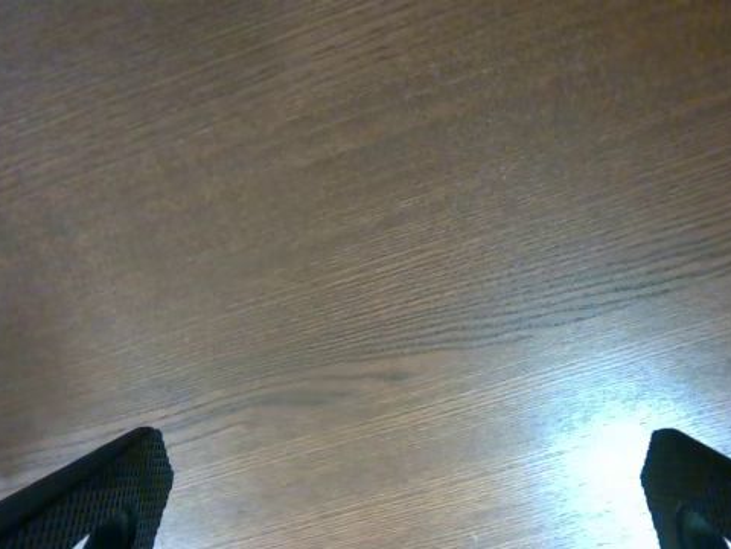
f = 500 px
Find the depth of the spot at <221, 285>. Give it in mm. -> 293 millimeters
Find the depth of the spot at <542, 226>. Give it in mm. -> 266 millimeters
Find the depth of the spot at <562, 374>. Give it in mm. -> 281 millimeters
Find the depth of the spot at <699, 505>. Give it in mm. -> 73 millimeters
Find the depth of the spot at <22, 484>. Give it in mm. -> 332 millimeters
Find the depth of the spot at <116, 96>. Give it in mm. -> 279 millimeters
